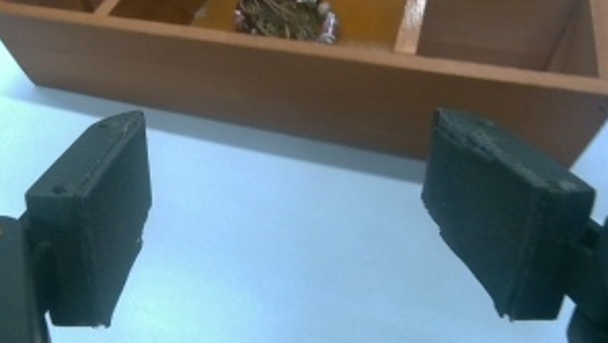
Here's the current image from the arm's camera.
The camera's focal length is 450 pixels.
> point (81, 46) further than 4 inches from cam
yes
> I want to know how far point (298, 210) is from the camera.
7.3 inches
> What is the depth value of point (298, 155)?
7.8 inches
> If you measured straight from point (138, 124) to point (298, 210) with a ruler, what would you get?
4.0 inches
